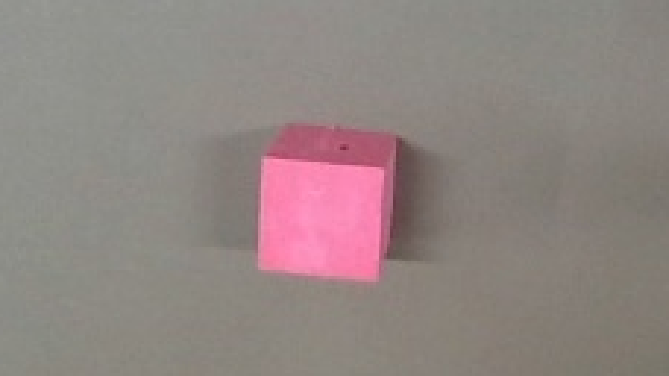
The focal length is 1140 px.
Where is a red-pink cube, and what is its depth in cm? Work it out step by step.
Location: (327, 177)
Endpoints: (319, 274), (332, 128)
Size in pixels = √((332 - 319)² + (274 - 128)²) = 147 px
Physical size ≈ 7.5 cm
Depth = focal length · physical size / size in pixels = 1140 · 7.5 / 147 = 58.2 cm
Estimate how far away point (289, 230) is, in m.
0.559
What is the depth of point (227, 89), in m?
0.601
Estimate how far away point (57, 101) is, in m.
0.606
